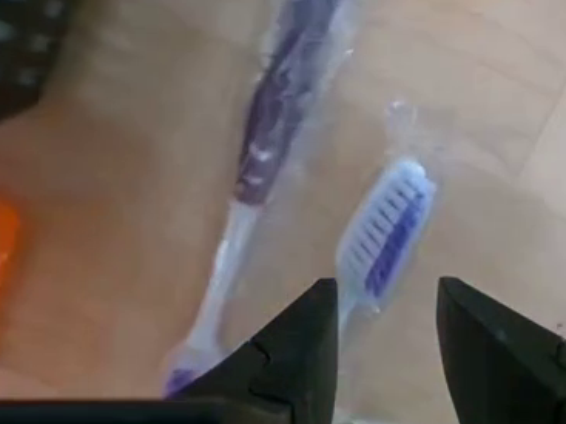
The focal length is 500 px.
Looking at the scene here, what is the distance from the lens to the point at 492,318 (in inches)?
3.11

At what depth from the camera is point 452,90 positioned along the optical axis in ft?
0.362

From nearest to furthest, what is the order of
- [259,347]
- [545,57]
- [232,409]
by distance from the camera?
[232,409]
[259,347]
[545,57]

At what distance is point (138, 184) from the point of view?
0.118 metres

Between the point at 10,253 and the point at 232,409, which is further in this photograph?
the point at 10,253

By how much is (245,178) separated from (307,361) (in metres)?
0.057

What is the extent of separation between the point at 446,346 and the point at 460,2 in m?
0.075

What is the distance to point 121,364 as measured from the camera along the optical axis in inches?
4.92

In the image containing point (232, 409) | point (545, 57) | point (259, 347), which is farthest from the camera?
point (545, 57)

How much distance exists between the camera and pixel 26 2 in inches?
3.37

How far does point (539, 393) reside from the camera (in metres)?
0.059

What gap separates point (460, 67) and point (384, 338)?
0.220 ft

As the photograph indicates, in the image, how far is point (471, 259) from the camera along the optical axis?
0.382ft

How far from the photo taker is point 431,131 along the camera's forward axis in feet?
0.368

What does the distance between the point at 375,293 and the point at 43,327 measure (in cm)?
7.9

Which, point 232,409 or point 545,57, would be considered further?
point 545,57

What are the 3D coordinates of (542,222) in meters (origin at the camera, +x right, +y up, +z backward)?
(0.063, -0.003, -0.114)

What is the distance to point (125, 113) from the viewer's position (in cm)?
11.5

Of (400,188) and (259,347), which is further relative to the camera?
(400,188)

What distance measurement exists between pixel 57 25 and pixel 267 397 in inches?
3.51

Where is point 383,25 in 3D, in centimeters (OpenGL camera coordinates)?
(2.3, 4.2, -10.9)

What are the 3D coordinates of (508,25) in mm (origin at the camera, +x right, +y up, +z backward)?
(51, 42, -107)

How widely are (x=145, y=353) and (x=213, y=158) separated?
0.165 ft
